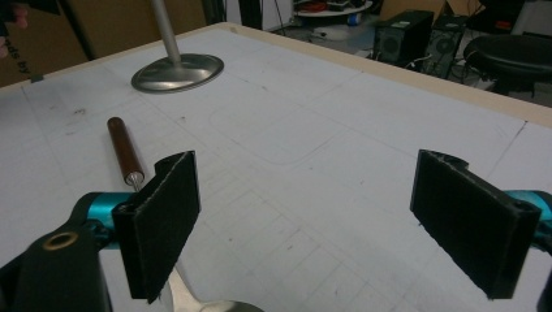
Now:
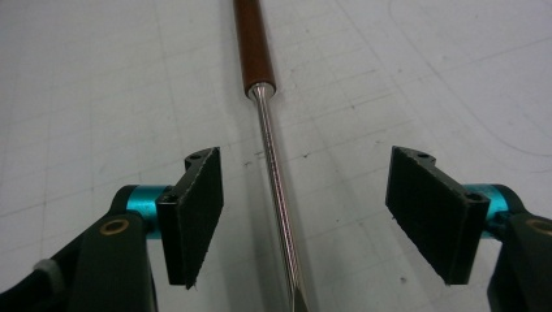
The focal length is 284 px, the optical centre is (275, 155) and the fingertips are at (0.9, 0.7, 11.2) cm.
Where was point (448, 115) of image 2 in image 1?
[245, 160]
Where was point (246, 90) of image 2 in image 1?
[125, 180]
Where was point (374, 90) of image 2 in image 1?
[205, 160]
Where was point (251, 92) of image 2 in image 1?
[128, 180]
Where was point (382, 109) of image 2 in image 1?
[210, 168]
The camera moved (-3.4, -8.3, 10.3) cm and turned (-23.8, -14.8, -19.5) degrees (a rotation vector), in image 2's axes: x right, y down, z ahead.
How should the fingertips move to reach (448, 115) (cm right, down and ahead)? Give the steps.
Same point in image 1: (245, 160)
Lens distortion: small
Without the rotation = (245, 160) rotated by (23.8, 14.8, 19.5) degrees = (341, 39)
Disparity in x = 341 − 448 = -107 px
Pixels from centre = 341 − 275 = 66 px
Depth = (focal length × move right − pixels from centre × move ahead) ÷ disparity = (284 × (-3.4) − 66 × 10.3) ÷ (-107) = (-965.6 − 679.8) ÷ (-107) = -1645.4 ÷ (-107) = 15.4 cm
Right of the camera = (x − centre x) × depth ÷ focal length = (448 − 275) × 15.4 ÷ 284 = 9.4 cm
Down from the camera = (y − centre y) × depth ÷ focal length = (115 − 155) × 15.4 ÷ 284 = -2.2 cm
Offset = (right, down, depth) − fingertips = (9.4, -2.2, 15.4) − (0.9, 0.7, 11.2) = (8.5, -2.9, 4.2) cm
Between the fingers? no
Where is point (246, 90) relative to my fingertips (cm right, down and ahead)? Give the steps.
Same point in image 1: (125, 180)
Lens distortion: small
Without the rotation = (125, 180) rotated by (23.8, 14.8, 19.5) degrees = (221, 23)
Disparity in y = 23 − 90 = -67 px
Pixels from centre = 23 − 155 = -132 px
Depth = (focal length × move down − pixels from centre × move ahead) ÷ disparity = (284 × (-8.3) − (-132) × 10.3) ÷ (-67) = (-2357.2 − (-1359.6)) ÷ (-67) = -997.6 ÷ (-67) = 14.9 cm
Right of the camera = (x − centre x) × depth ÷ focal length = (246 − 275) × 14.9 ÷ 284 = -1.5 cm
Down from the camera = (y − centre y) × depth ÷ focal length = (90 − 155) × 14.9 ÷ 284 = -3.4 cm
Offset = (right, down, depth) − fingertips = (-1.5, -3.4, 14.9) − (0.9, 0.7, 11.2) = (-2.4, -4.1, 3.7) cm
Between the fingers? no
